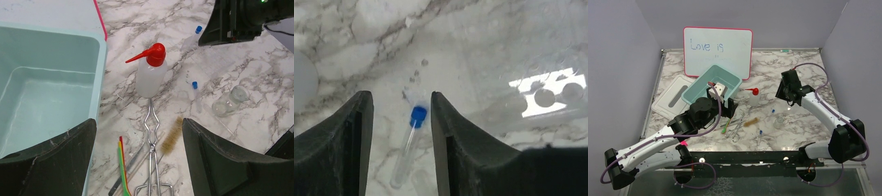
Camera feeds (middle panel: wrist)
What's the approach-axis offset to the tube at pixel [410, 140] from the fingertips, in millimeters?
36 mm.

